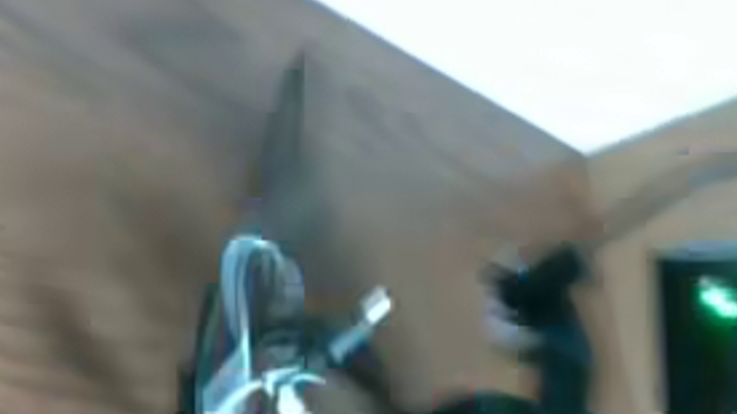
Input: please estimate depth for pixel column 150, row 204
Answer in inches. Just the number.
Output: 19.9
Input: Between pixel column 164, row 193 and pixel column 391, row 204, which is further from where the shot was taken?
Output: pixel column 391, row 204
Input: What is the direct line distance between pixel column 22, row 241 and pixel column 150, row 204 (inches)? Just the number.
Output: 3.6
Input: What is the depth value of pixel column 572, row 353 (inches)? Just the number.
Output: 13.9
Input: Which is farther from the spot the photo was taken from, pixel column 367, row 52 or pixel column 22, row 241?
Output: pixel column 367, row 52
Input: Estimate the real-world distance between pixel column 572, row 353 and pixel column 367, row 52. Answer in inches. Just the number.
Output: 18.0
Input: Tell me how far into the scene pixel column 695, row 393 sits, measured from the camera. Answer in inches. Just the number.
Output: 11.0
